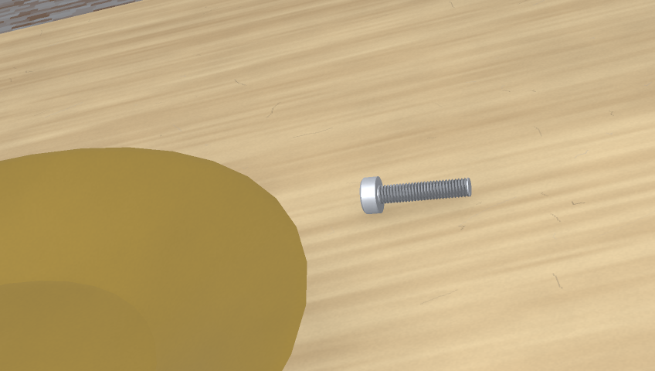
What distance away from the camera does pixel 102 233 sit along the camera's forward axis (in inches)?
12.26

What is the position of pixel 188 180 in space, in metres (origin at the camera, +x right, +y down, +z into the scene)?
(-0.036, -0.001, 0.307)

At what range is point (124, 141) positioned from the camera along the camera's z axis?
0.380 m

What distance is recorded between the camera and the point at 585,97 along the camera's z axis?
33.7cm

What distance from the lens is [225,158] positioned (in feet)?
1.162

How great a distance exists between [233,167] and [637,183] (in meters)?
0.117

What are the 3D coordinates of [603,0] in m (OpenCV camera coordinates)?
(0.090, -0.060, 0.390)

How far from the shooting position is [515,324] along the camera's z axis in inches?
10.14

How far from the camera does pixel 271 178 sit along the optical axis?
0.338 meters

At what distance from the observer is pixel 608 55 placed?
35.6cm

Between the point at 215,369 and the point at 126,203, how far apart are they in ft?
0.263

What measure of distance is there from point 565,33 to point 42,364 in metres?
0.193

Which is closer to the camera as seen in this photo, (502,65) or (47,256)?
(47,256)

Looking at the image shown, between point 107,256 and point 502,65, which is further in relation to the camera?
point 502,65

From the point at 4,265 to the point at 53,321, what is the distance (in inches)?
1.28

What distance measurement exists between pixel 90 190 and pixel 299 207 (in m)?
0.056

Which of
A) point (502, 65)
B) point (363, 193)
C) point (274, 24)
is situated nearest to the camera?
point (363, 193)

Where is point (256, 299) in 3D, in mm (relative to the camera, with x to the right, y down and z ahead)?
(-15, 25, 259)

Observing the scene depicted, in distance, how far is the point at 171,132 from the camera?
0.378 m

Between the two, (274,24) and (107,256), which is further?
(274,24)

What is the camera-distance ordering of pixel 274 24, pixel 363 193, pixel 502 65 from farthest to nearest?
pixel 274 24 > pixel 502 65 > pixel 363 193

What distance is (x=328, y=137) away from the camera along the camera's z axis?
13.82 inches

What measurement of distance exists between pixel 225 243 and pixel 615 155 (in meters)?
0.103
